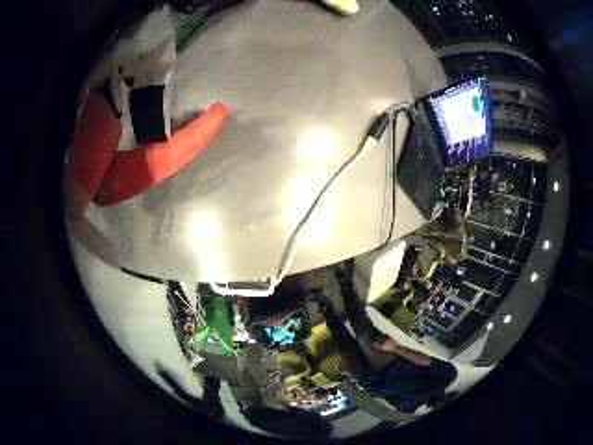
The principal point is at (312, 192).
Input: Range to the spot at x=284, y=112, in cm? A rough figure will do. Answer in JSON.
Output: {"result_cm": 15}
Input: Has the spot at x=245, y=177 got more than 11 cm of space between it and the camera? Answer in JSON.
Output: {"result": true}
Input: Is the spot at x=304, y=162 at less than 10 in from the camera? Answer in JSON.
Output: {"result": true}
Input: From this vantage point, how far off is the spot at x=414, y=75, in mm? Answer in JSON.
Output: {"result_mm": 287}
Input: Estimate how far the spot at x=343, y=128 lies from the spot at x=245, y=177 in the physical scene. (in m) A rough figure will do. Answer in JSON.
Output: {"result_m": 0.15}
